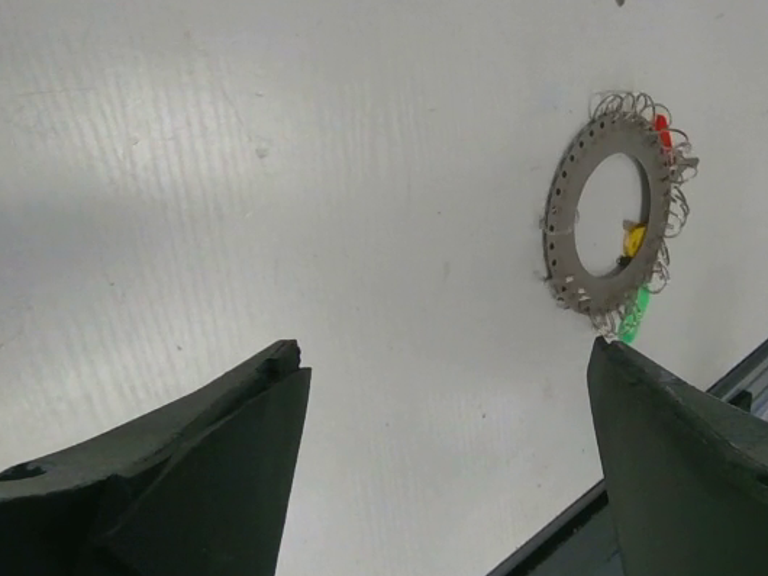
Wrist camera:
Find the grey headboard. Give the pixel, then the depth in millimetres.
Can't see any grey headboard
Find a green tag and give the pixel.
(x=635, y=315)
